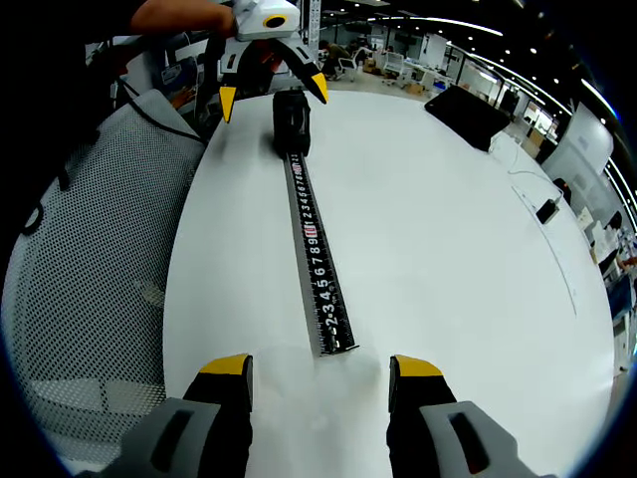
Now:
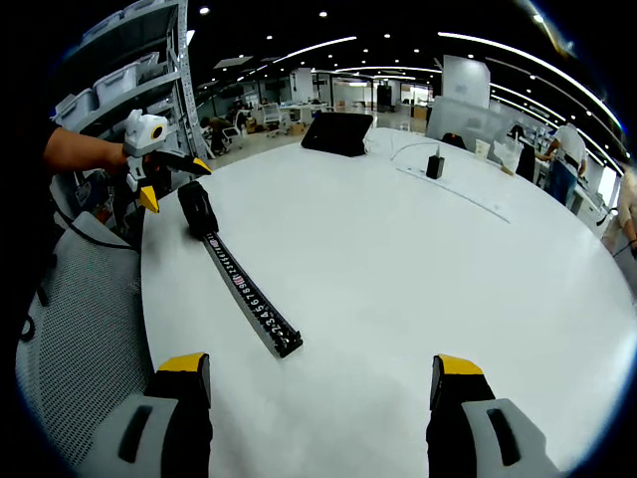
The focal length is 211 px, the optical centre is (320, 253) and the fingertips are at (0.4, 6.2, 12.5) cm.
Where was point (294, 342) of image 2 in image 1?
[345, 349]
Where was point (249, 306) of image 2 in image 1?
[311, 274]
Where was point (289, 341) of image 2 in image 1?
[340, 346]
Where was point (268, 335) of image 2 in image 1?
[318, 325]
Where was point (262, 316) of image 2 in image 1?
[321, 295]
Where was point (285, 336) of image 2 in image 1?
[338, 337]
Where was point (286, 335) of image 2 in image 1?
[340, 336]
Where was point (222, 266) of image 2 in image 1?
[297, 202]
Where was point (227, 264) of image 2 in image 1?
[304, 202]
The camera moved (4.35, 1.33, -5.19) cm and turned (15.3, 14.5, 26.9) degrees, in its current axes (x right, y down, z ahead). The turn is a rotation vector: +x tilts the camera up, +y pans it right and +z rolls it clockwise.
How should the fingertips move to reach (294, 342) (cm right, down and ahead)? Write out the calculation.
Match in image 1: (345, 349)
Lens distortion: small
With the camera's turn undone = (345, 349) rotated by (-15.3, -14.5, -26.9) degrees = (354, 409)
Disparity in y = 409 − 342 = 67 px
Pixels from centre = 409 − 253 = 156 px
Depth = (focal length × move down − pixels from centre × move ahead) ÷ disparity = (211 × 1.33 − 156 × (-5.19)) ÷ 67 = (280.63 − (-809.64)) ÷ 67 = 1090.27 ÷ 67 = 16.3 cm
Right of the camera ≈ -2.2 cm
Down from the camera ≈ 7.3 cm
Offset = (right, down, depth) − fingertips = (-2.2, 7.3, 16.3) − (0.4, 6.2, 12.5) = (-2.6, 1.1, 3.8) cm
Between the fingers? no
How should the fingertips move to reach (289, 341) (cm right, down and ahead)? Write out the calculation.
Match in image 1: (340, 346)
Lens distortion: small
With the camera's turn undone = (340, 346) rotated by (-15.3, -14.5, -26.9) degrees = (347, 409)
Disparity in y = 409 − 341 = 68 px
Pixels from centre = 409 − 253 = 156 px
Depth = (focal length × move down − pixels from centre × move ahead) ÷ disparity = (211 × 1.33 − 156 × (-5.19)) ÷ 68 = (280.63 − (-809.64)) ÷ 68 = 1090.27 ÷ 68 = 16.0 cm
Right of the camera ≈ -2.5 cm
Down from the camera ≈ 7.1 cm
Offset = (right, down, depth) − fingertips = (-2.5, 7.1, 16.0) − (0.4, 6.2, 12.5) = (-2.9, 0.9, 3.5) cm
Between the fingers? no
